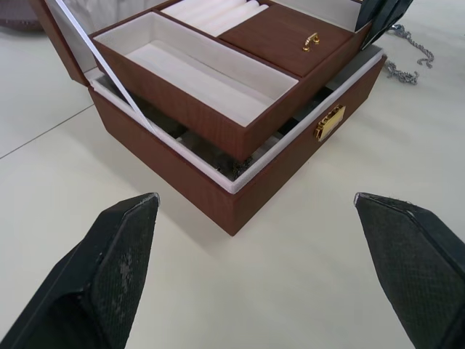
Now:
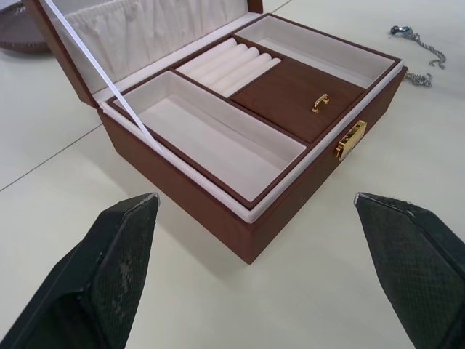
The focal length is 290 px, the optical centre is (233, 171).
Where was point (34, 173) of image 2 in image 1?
[24, 148]
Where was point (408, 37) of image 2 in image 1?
[400, 35]
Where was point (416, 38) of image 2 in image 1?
[407, 37]
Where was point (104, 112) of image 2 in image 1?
[95, 90]
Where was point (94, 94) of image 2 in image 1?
[86, 73]
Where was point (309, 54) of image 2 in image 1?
hidden
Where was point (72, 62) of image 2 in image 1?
[63, 39]
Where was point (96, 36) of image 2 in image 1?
[88, 15]
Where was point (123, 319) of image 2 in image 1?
on the gripper
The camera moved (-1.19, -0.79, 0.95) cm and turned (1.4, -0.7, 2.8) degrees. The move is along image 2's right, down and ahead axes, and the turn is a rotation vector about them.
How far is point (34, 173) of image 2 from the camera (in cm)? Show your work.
Same point in image 1: (24, 148)
Lens distortion: small
Without the rotation = (24, 148) rotated by (-1.4, 0.7, -2.8) degrees = (29, 165)
Disparity in y = 165 - 173 = -8 px, too small to triangulate
Depth ~ 27.2 cm
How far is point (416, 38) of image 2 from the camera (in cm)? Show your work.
Same point in image 1: (407, 37)
Lens distortion: small
Without the rotation = (407, 37) rotated by (-1.4, 0.7, -2.8) degrees = (403, 36)
Disparity in x = 403 - 416 = -13 px
Pixels from centre = 403 - 233 = 170 px
Depth = (focal length * move right - pixels from centre * move ahead) / disparity = (290 * (-1.19) - 170 * 0.95) / (-13) = (-345.1 - 161.5) / (-13) = -506.6 / (-13) = 39.0 cm
